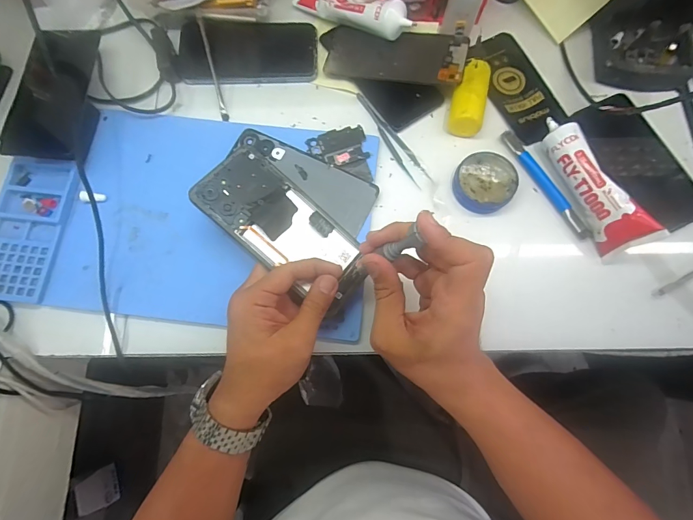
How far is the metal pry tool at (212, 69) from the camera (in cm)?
41.0
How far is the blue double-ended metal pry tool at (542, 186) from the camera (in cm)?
39.1
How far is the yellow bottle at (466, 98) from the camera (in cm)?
40.1
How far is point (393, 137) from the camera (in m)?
0.40
